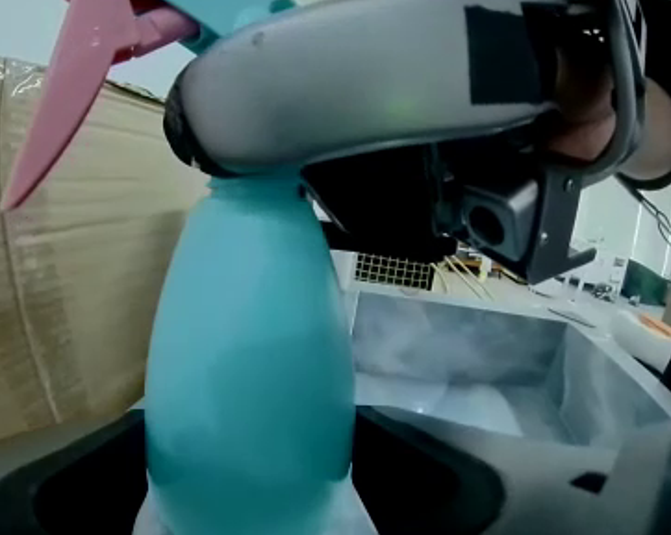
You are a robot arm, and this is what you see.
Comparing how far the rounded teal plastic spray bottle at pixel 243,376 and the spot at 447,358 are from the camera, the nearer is the rounded teal plastic spray bottle at pixel 243,376.
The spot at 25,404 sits 7.7 cm from the camera.
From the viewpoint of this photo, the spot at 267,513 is 6.0 cm away.
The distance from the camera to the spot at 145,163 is 15.9 cm.
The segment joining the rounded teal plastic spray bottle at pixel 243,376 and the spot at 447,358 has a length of 45.6 cm.
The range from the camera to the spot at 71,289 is 10.8 cm.
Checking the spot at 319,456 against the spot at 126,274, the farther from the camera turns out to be the spot at 126,274.
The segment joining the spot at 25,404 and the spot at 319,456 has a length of 15.6 cm.
